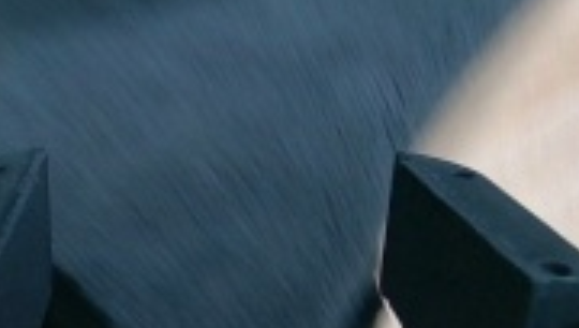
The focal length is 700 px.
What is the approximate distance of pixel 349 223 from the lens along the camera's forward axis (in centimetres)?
15.1

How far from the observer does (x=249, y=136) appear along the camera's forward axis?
0.519ft

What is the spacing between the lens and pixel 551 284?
73mm

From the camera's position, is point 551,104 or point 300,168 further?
point 551,104

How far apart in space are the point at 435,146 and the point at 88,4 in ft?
0.297

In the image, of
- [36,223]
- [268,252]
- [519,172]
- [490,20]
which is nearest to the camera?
[36,223]

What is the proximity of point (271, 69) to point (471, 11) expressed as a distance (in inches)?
2.80

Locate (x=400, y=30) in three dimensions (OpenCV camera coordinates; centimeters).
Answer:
(2.8, -3.5, 19.5)

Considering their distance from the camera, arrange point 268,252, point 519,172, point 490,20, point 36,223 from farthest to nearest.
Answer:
1. point 490,20
2. point 519,172
3. point 268,252
4. point 36,223

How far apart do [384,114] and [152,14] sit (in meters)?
0.061

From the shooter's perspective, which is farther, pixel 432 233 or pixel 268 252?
pixel 268 252

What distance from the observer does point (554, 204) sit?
0.183 metres

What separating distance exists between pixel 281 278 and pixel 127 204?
0.033 metres

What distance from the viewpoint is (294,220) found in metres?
0.147

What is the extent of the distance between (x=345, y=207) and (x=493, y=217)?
6.9 centimetres

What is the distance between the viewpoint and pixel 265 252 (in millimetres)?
139

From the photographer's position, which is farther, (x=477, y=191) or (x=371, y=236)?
(x=371, y=236)

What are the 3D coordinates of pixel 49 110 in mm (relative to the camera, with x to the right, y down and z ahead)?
(-50, -11, 141)

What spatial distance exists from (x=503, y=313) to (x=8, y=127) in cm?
9.7

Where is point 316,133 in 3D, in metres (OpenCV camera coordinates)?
(0.006, -0.007, 0.166)

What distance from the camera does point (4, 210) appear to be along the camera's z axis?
0.254 ft

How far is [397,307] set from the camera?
10.2 cm

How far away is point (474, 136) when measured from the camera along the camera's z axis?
187mm
